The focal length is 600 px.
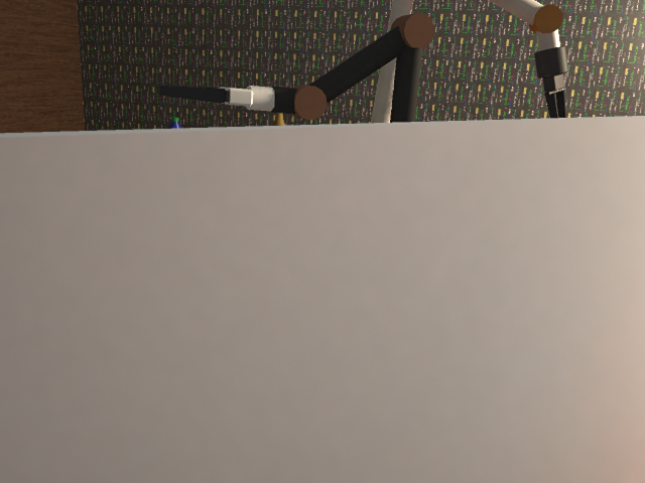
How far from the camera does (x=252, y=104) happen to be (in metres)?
1.145

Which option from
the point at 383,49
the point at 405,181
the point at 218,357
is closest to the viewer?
the point at 218,357

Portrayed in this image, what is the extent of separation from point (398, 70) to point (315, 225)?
816 mm

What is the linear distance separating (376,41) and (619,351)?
74.7 cm

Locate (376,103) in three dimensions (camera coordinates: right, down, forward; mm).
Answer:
(138, -356, 1538)

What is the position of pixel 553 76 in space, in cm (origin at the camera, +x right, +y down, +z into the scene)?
(56.9, -40.6, 146.4)

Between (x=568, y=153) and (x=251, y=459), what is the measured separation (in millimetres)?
545

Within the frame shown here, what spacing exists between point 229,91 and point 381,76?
1.832 feet

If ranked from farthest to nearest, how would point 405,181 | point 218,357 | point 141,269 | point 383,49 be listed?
point 383,49
point 405,181
point 218,357
point 141,269

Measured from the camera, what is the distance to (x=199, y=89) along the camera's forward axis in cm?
108.3

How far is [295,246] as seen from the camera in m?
0.469

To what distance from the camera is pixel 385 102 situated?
5.008ft

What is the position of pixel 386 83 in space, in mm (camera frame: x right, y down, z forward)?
(162, -401, 1513)

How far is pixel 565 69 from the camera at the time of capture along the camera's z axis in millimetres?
1461

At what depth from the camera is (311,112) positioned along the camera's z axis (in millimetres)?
1175

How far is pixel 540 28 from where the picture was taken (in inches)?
56.65

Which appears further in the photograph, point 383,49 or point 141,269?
point 383,49

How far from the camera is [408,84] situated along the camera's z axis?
1.203 meters

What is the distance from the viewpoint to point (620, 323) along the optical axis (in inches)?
41.43

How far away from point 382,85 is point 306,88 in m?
0.415

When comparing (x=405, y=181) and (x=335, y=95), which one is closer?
(x=405, y=181)

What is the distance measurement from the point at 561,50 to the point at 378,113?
0.469 m
